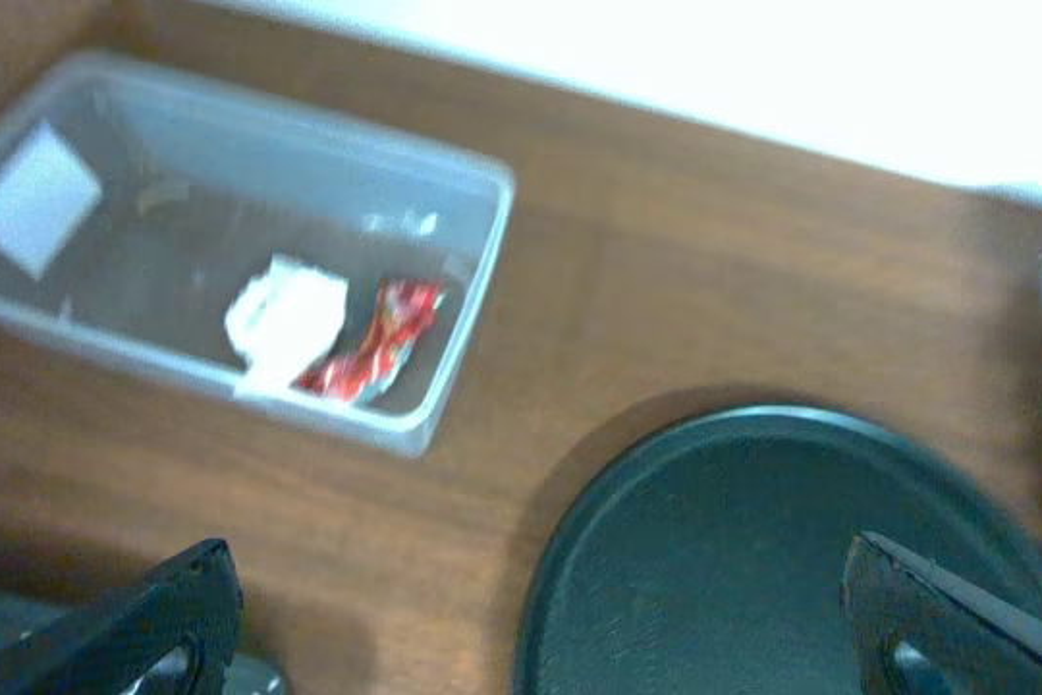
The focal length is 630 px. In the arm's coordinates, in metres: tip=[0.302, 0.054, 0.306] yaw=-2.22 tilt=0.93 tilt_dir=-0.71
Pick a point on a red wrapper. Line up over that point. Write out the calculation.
Red wrapper: pixel (354, 377)
Spot straight below the gripper: (499, 644)
Offset right in the image ≈ -0.100 m
Offset up in the image ≈ 0.151 m
Image right, in the arm's axes = (cos(yaw), sin(yaw)) = (cos(-2.22), sin(-2.22)) = (-0.605, -0.797)
Image up, in the arm's axes = (-sin(yaw), cos(yaw)) = (0.797, -0.605)
Move = offset right * image right + offset up * image up = -0.100 * (-0.605, -0.797) + 0.151 * (0.797, -0.605) = (0.181, -0.012) m
Target = tip + move = (0.302, 0.054) + (0.181, -0.012) = (0.483, 0.042) m
Length of the move = sqrt(0.181^2 + (-0.012)^2) = 0.181 m
Lined up to begin with (within 0.02 m)? 0.181 >= 0.02, so no
